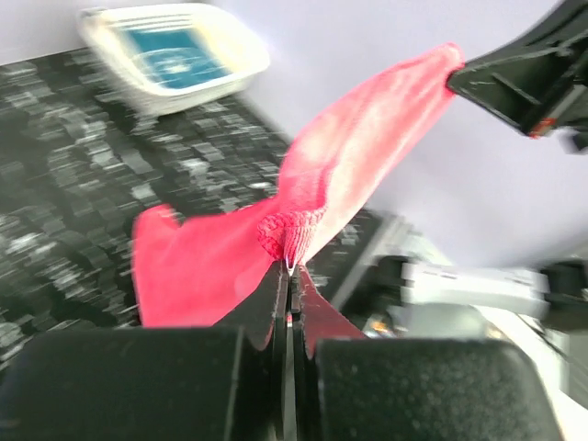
A string stretched from the spot at pixel (170, 141) to the spot at pixel (333, 29) would measure 0.417 meters.
In the comparison between the spot at pixel (463, 205) and the spot at pixel (8, 261), the closer to the camera is the spot at pixel (8, 261).
As for the spot at pixel (97, 133) and the spot at pixel (333, 29), the farther away is the spot at pixel (333, 29).
The spot at pixel (170, 141) sits 0.718 meters from the camera.
By my estimate, the spot at pixel (51, 44) is 0.699 meters from the camera.
The spot at pixel (134, 165) has a depth from the camera of 0.652 meters.
Measured in 3D, the distance from the spot at pixel (134, 165) to the spot at pixel (8, 261) is 0.249 meters.
